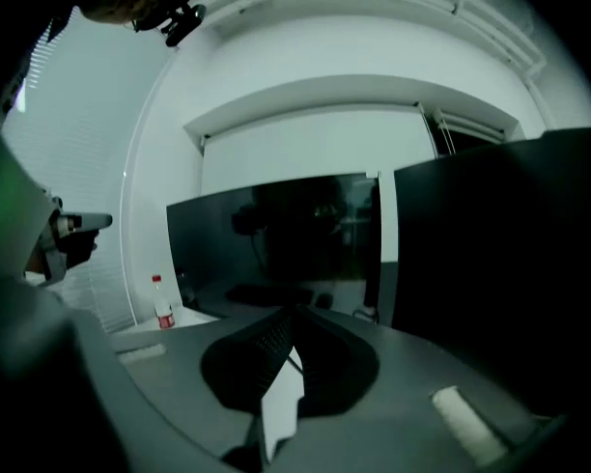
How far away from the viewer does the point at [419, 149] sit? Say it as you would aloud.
Four hundred ninety-two millimetres.
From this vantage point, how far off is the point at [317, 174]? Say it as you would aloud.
Six hundred three millimetres.
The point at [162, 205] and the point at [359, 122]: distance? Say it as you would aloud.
One thousand forty-four millimetres.
